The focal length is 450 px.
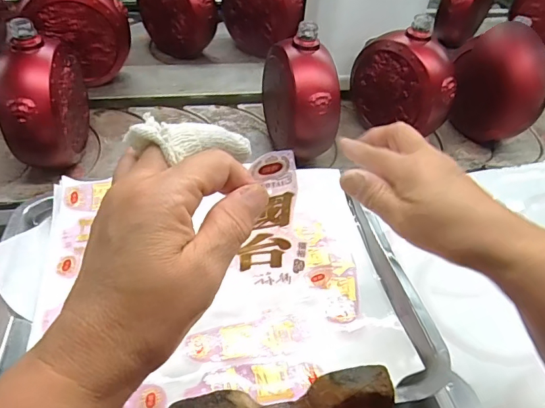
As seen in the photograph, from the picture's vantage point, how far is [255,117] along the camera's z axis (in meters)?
0.63

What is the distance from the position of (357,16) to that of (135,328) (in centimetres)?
53.6

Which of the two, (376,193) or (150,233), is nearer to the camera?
(150,233)

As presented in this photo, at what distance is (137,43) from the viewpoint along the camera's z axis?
76.7 cm

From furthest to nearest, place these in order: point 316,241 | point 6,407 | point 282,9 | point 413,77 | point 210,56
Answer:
1. point 210,56
2. point 282,9
3. point 413,77
4. point 316,241
5. point 6,407

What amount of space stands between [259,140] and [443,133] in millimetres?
263

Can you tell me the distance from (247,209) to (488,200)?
6.49 inches

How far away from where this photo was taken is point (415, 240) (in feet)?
0.94

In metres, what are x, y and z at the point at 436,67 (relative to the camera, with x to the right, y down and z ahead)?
(0.191, -0.160, 0.521)

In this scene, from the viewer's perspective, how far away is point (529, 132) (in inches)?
26.24

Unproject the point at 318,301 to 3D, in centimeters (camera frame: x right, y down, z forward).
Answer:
(3.9, 8.3, 38.0)

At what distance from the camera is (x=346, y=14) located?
58.6 cm

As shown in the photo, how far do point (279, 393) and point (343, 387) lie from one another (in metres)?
0.08

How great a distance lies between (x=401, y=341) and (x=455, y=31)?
0.67 m

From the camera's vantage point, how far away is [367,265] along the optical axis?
417 millimetres

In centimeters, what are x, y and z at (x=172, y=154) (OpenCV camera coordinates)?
(-4.9, -2.4, 21.8)

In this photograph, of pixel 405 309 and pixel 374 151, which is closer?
pixel 374 151

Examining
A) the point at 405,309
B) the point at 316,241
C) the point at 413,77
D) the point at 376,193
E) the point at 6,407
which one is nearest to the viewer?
the point at 6,407

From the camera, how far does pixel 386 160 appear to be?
31.4cm

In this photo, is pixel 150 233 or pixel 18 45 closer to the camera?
pixel 150 233

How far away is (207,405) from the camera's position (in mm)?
227

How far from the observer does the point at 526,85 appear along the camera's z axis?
0.57 meters

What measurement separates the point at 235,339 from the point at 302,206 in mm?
174
